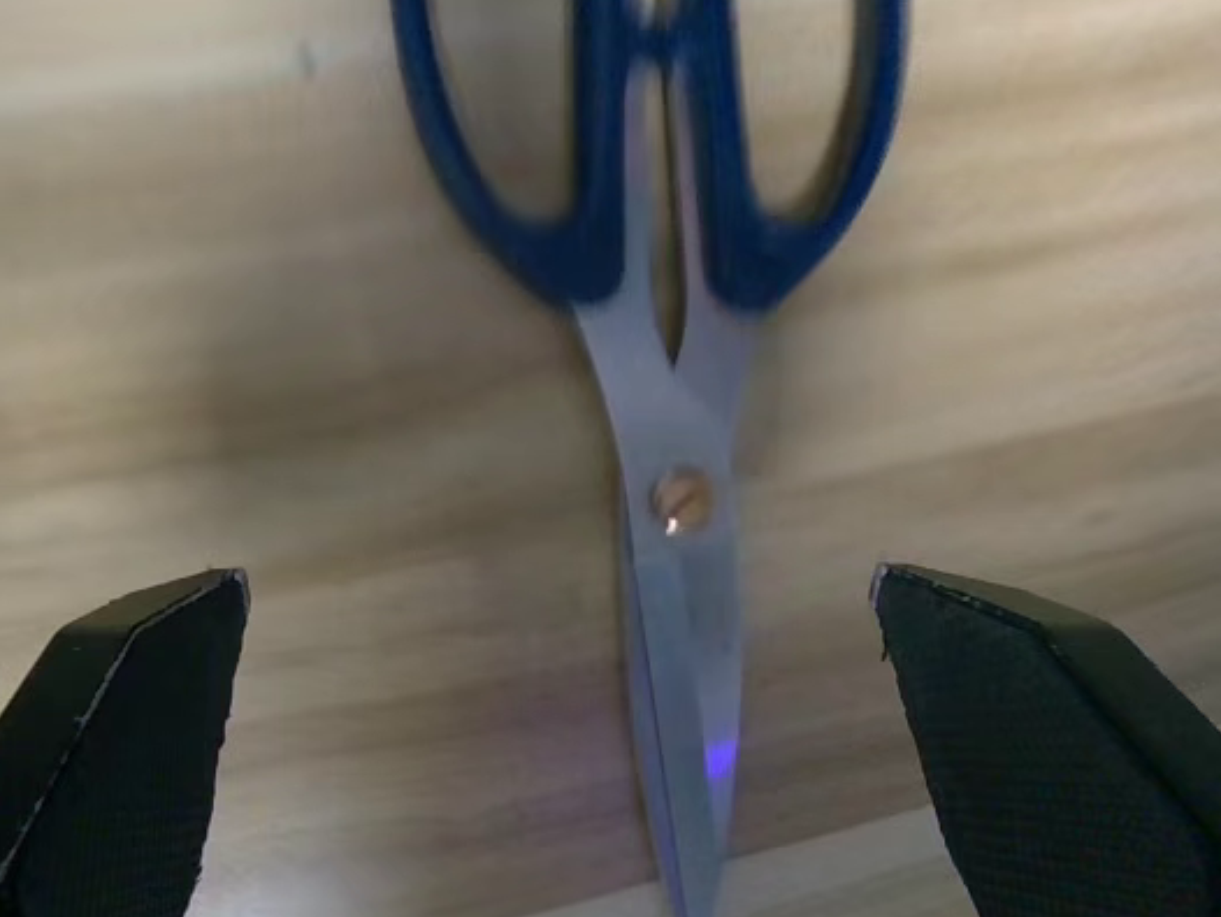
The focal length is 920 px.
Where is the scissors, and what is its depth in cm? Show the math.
Pixel: (586, 258)
Endpoints: (647, 1), (647, 825)
Size in the image = 825 − 1 = 824 px
Actual size ≈ 13.2 cm
Depth = focal length × actual size / size in the image = 920 × 13.2 / 824 = 14.7 cm
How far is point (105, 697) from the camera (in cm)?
6.9
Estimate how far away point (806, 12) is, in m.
0.149
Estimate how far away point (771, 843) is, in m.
0.156
